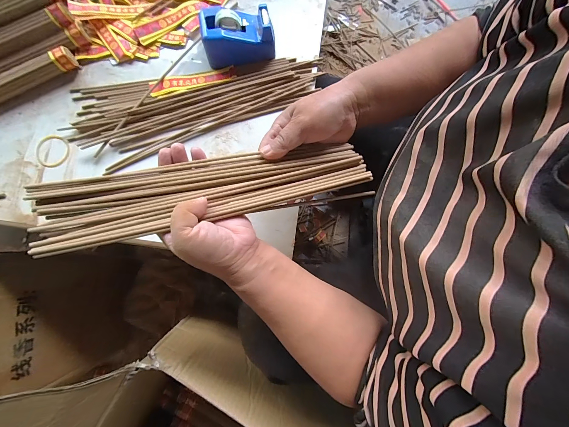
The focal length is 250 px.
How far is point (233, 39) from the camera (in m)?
0.330
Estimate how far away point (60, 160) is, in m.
0.355
